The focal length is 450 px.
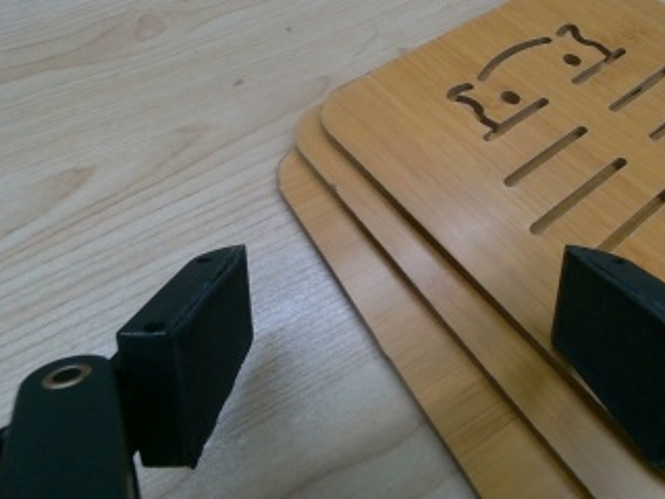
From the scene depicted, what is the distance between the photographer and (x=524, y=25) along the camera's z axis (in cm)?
16.3

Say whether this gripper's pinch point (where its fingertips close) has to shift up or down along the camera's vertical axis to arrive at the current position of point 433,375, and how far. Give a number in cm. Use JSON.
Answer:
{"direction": "down", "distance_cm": 2.3}

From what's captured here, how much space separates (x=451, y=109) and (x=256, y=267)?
3.14 inches

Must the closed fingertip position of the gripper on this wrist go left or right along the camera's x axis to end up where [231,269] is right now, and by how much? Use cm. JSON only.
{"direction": "left", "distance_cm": 3.5}

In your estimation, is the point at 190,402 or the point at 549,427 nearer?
the point at 190,402

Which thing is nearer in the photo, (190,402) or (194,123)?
(190,402)

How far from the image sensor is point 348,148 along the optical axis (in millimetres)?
136

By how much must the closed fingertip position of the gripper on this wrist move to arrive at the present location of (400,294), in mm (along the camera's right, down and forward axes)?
(2, 4, 5)

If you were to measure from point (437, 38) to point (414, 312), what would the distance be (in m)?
0.104

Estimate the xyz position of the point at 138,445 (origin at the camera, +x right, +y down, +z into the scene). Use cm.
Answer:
(-2.9, 3.0, 6.9)

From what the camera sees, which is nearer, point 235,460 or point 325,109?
point 235,460

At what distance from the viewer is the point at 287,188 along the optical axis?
0.440 ft

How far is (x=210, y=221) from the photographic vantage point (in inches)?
5.22

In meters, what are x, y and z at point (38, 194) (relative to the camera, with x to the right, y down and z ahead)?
(-0.086, -0.016, 0.137)

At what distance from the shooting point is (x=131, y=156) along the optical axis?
0.144m

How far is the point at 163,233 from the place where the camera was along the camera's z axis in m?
0.131

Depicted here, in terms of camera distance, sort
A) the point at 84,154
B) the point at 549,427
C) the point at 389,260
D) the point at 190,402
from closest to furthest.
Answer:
the point at 190,402, the point at 549,427, the point at 389,260, the point at 84,154

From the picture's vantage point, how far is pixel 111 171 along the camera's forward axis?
0.141 meters

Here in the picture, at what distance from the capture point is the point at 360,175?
0.432 feet

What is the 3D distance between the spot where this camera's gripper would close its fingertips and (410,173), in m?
0.036

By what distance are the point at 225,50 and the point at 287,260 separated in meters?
0.090

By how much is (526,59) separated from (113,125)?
0.142 m

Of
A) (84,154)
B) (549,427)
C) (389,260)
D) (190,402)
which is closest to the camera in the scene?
(190,402)

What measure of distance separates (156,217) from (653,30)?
0.189 meters

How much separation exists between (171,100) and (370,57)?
0.072m

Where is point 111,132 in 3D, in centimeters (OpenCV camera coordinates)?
(-7.1, -3.8, 14.9)

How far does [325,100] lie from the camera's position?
0.147 m
